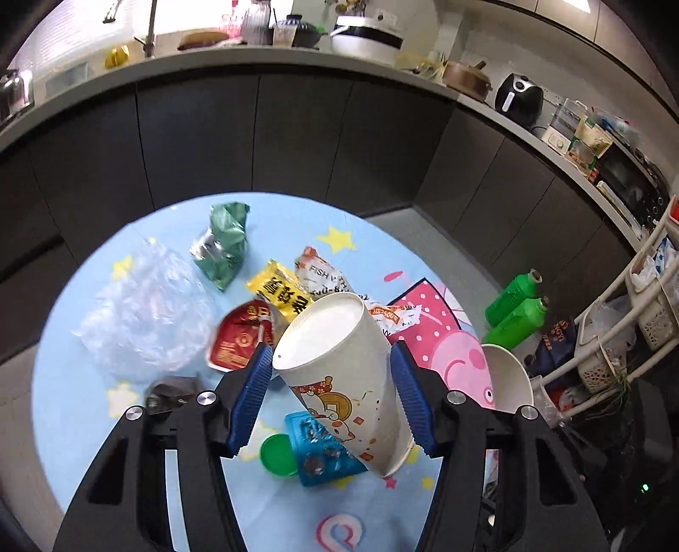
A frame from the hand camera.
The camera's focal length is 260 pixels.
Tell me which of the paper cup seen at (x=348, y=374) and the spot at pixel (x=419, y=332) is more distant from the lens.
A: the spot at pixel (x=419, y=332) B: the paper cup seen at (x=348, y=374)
A

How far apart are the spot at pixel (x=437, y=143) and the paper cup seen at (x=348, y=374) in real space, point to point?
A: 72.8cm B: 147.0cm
B

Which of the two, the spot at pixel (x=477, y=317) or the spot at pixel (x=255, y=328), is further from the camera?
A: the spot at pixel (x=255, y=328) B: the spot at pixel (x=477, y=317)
B

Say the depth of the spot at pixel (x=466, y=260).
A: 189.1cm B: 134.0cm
B

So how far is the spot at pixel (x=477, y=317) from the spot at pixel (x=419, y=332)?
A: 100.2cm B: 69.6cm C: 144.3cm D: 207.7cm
A

